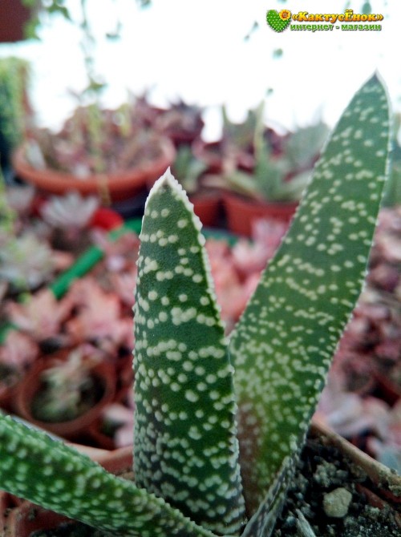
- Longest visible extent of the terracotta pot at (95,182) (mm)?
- about 145 mm
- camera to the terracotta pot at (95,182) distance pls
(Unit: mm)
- about 768 mm
